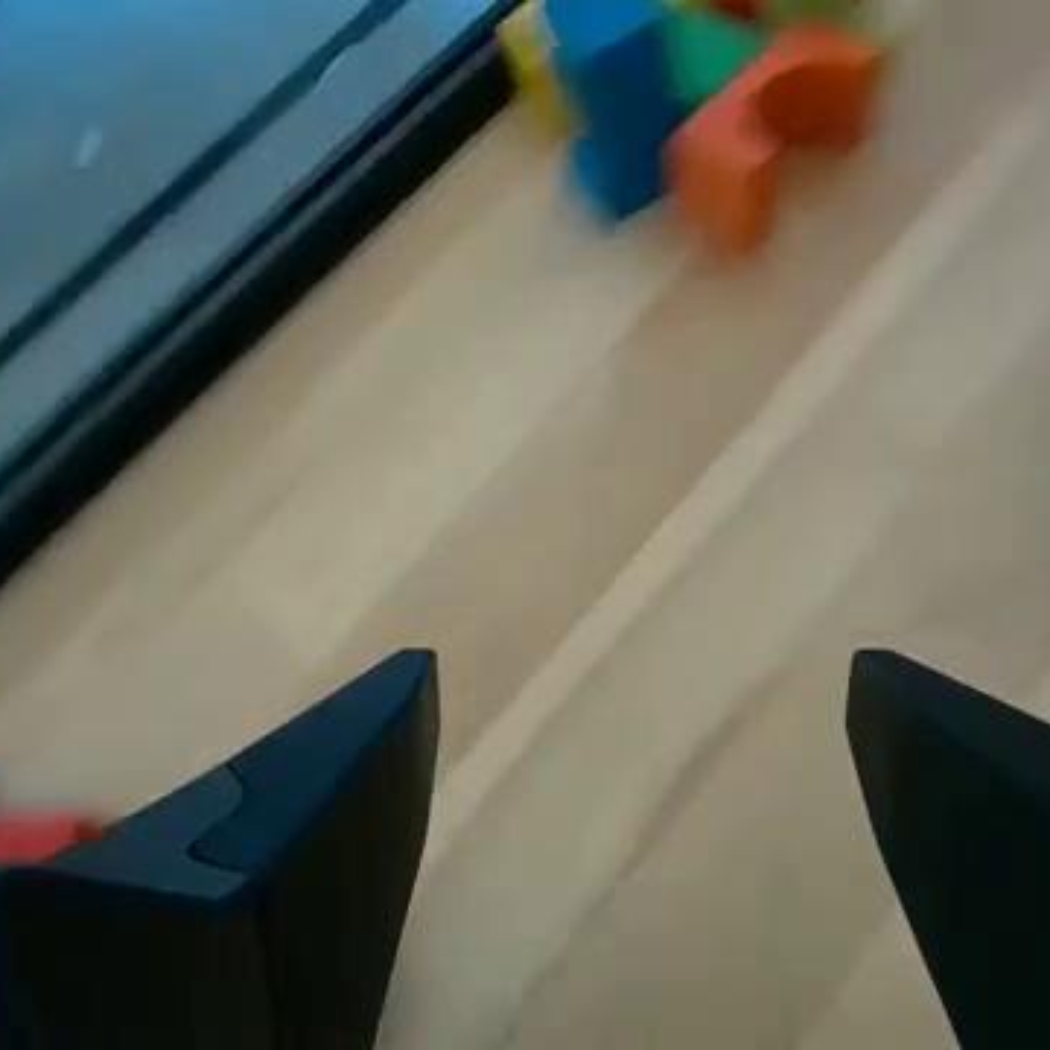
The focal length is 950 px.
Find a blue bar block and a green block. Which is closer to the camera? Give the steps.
Blue bar block: at (590, 62), depth ≈ 25.0 cm
Green block: at (701, 53), depth ≈ 28.1 cm
Comparison: 25.0 < 28.1
Closer to the camera: blue bar block
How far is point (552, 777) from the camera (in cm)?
22.1
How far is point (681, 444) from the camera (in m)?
0.255
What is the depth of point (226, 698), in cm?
24.7
